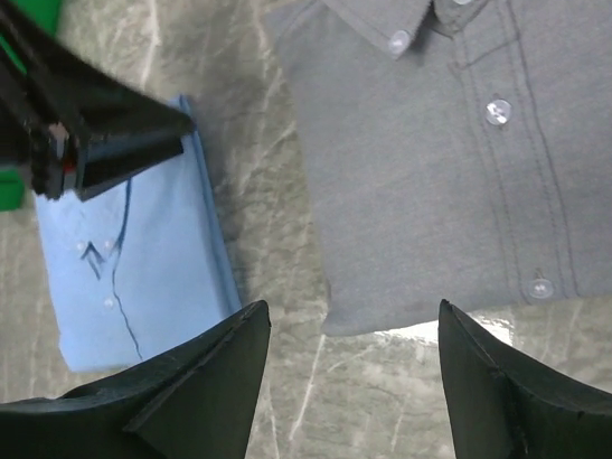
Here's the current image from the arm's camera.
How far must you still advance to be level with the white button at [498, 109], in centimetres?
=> approx. 10.8 centimetres
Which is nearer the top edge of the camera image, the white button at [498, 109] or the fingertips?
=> the white button at [498, 109]
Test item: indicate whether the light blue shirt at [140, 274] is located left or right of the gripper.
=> left
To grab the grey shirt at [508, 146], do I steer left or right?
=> right
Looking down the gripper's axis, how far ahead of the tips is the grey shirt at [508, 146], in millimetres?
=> approx. 93 millimetres
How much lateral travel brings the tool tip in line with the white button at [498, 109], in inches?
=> right: 2.6 inches
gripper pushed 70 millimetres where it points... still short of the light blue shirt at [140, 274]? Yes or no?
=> yes
